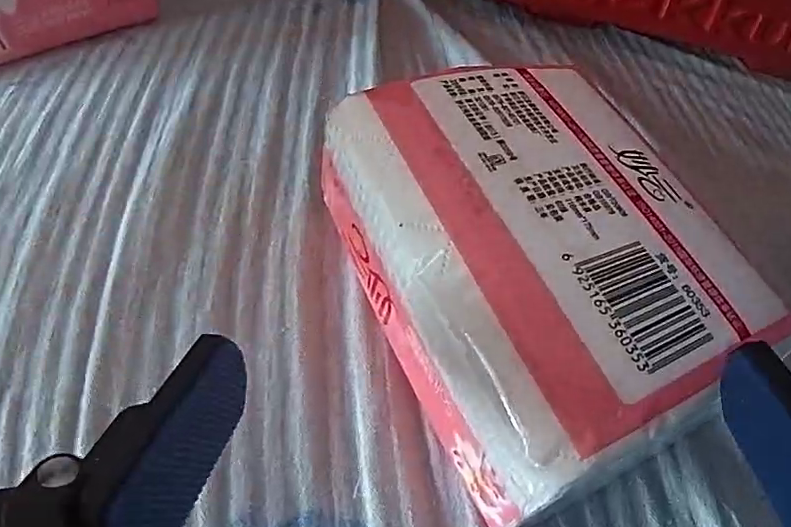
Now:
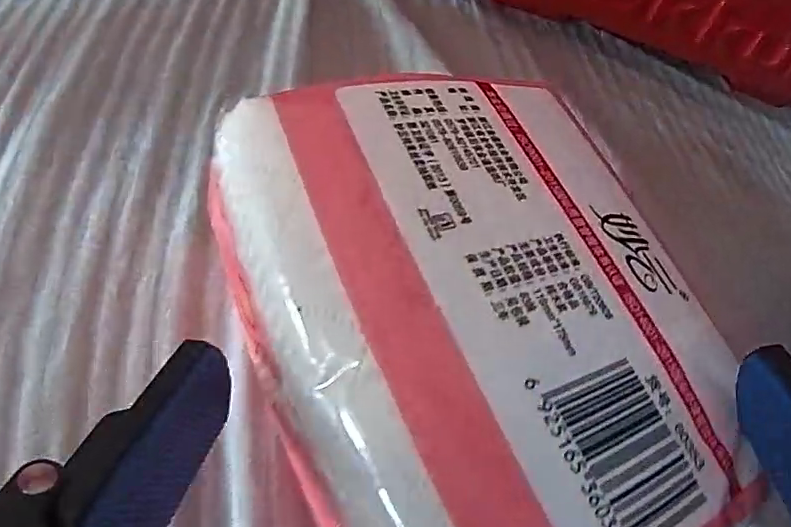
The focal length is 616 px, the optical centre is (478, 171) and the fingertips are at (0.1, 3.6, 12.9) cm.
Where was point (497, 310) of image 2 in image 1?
[539, 212]
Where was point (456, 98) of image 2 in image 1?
[500, 80]
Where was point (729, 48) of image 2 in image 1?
[735, 32]
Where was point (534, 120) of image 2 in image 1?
[562, 90]
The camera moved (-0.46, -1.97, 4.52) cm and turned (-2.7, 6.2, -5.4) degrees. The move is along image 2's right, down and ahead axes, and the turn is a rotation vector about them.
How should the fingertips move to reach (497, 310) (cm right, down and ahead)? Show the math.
In image 1: (539, 212)
Lens distortion: small
Corrected for the turn = (539, 212) rotated by (2.7, -6.2, 5.4) degrees = (469, 185)
Disparity in y = 185 - 310 = -125 px
Pixels from centre = 185 - 171 = 14 px
Depth = (focal length · move down - pixels from centre · move ahead) / disparity = (616 · (-1.97) - 14 · 4.52) / (-125) = (-1213.52 - 63.28) / (-125) = -1276.8 / (-125) = 10.2 cm
Right of the camera = (x - centre x) · depth / focal length = (497 - 478) · 10.2 / 616 = 0.3 cm
Down from the camera = (y - centre y) · depth / focal length = (310 - 171) · 10.2 / 616 = 2.3 cm
From the fingertips = (right, down, depth) - fingertips = (0.3, 2.3, 10.2) - (0.1, 3.6, 12.9) = (0.2, -1.3, -2.7) cm
Between the fingers? no
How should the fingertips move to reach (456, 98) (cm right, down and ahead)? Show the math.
In image 1: (500, 80)
Lens distortion: small
Corrected for the turn = (500, 80) rotated by (2.7, -6.2, 5.4) degrees = (443, 49)
Disparity in y = 49 - 98 = -49 px
Pixels from centre = 49 - 171 = -122 px
Depth = (focal length · move down - pixels from centre · move ahead) / disparity = (616 · (-1.97) - (-122) · 4.52) / (-49) = (-1213.52 - (-551.44)) / (-49) = -662.08 / (-49) = 13.5 cm
Right of the camera = (x - centre x) · depth / focal length = (456 - 478) · 13.5 / 616 = -0.5 cm
Down from the camera = (y - centre y) · depth / focal length = (98 - 171) · 13.5 / 616 = -1.6 cm
From the fingertips = (right, down, depth) - fingertips = (-0.5, -1.6, 13.5) - (0.1, 3.6, 12.9) = (-0.6, -5.2, 0.6) cm
Between the fingers? no
